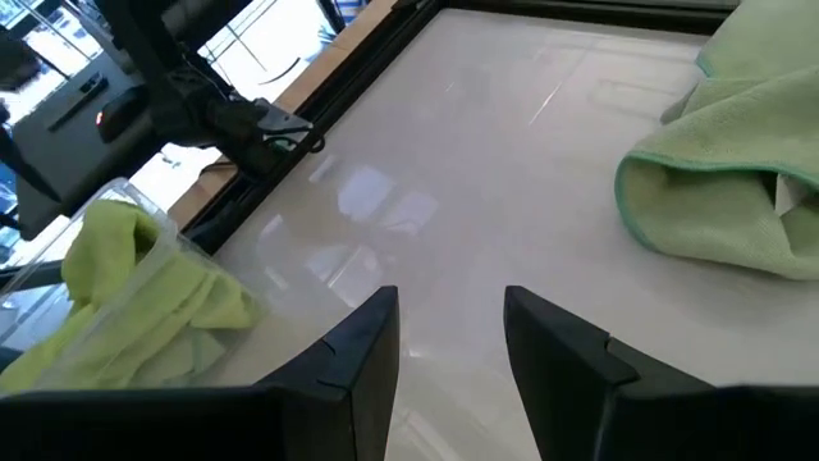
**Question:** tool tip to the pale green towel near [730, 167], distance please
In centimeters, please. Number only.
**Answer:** 27.5

